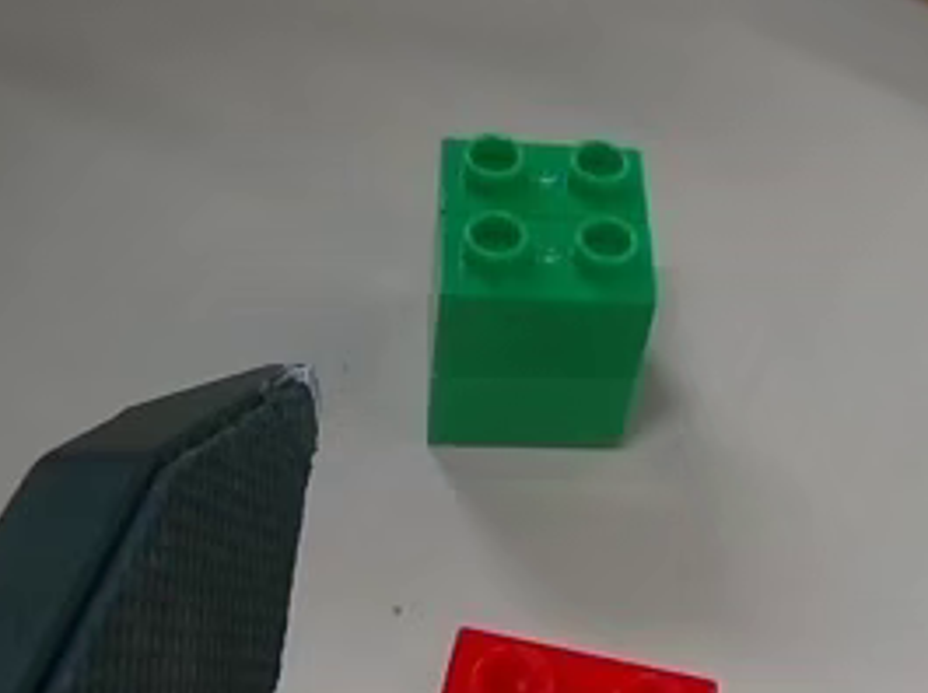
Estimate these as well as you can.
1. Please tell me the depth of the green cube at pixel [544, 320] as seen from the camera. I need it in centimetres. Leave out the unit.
19.5
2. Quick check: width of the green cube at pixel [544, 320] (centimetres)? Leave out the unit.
3.0
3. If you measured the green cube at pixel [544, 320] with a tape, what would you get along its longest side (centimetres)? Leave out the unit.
4.6
